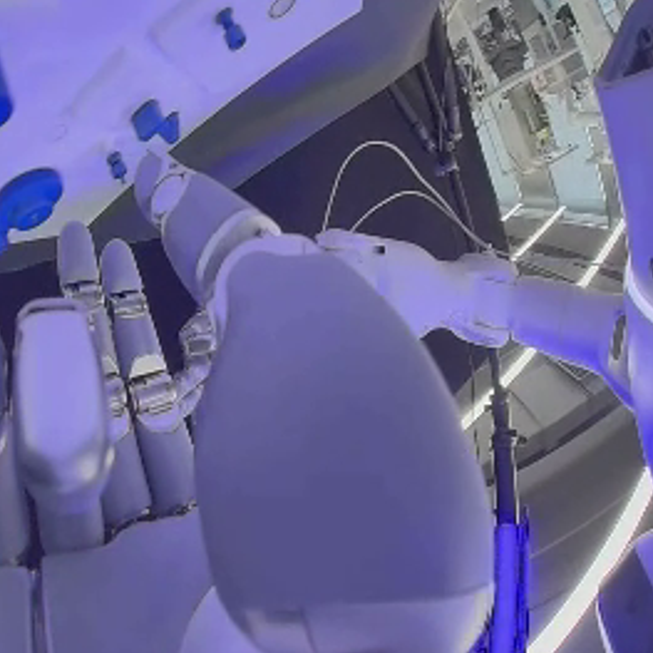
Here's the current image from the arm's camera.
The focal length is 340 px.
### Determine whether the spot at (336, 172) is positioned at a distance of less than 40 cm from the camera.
nope

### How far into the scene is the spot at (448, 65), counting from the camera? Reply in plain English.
I'd estimate 63.3 cm.

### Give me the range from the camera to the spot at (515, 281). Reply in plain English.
Estimated at 52.1 cm.

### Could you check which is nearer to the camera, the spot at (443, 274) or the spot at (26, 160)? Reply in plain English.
It's the spot at (26, 160).

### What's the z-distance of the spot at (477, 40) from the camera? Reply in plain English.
274.8 cm or so.

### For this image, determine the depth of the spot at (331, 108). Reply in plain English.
The depth is 56.4 cm.

